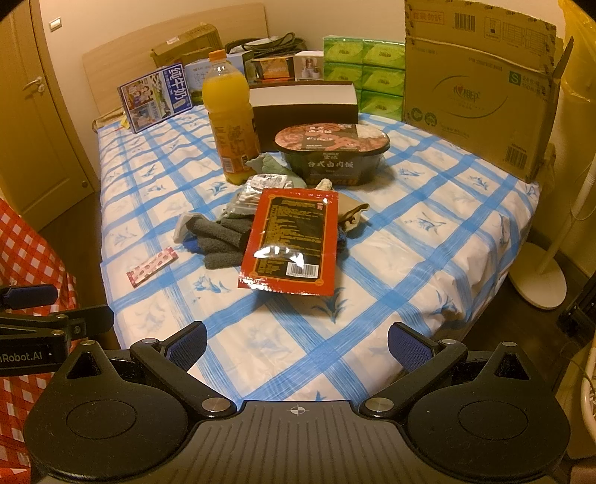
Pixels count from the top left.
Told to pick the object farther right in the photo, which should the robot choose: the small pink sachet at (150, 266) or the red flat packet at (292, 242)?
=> The red flat packet.
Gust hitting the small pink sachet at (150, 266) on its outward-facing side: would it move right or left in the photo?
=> Right.
